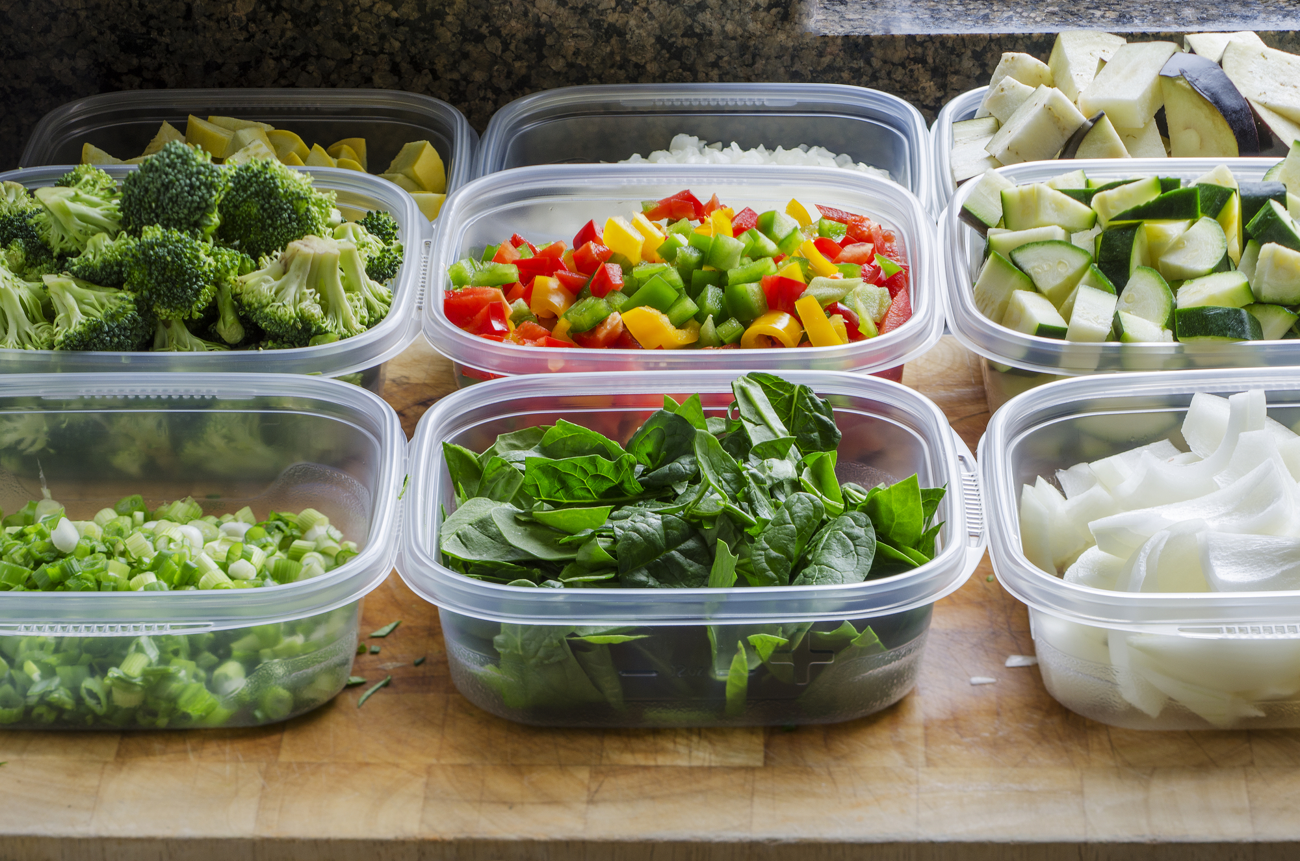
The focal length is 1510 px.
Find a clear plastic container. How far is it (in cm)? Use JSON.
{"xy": [689, 615], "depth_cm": 43.9}
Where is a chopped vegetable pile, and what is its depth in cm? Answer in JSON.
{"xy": [689, 281], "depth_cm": 57.4}
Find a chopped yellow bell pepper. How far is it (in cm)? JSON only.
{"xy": [656, 329], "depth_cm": 55.3}
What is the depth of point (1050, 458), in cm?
51.8
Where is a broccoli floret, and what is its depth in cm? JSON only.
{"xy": [270, 207], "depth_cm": 55.5}
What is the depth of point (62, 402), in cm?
52.8
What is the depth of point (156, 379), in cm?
52.6
